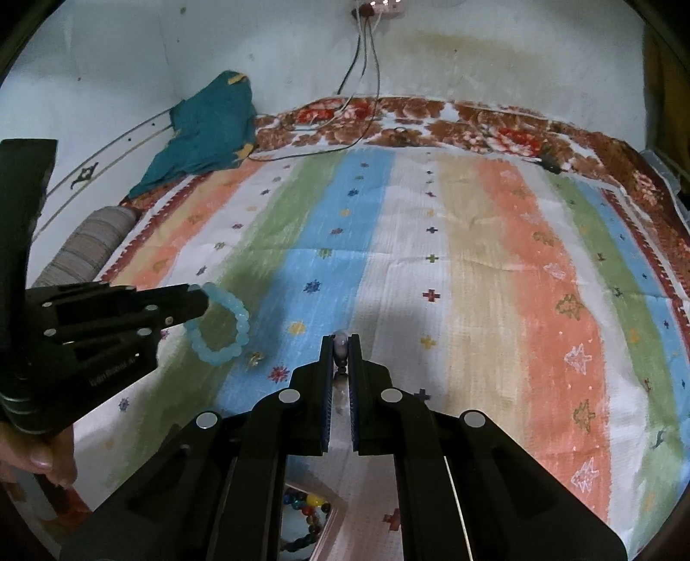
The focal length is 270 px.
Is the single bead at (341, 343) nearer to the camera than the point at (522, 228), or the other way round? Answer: It's the single bead at (341, 343).
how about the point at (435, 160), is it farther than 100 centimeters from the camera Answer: no
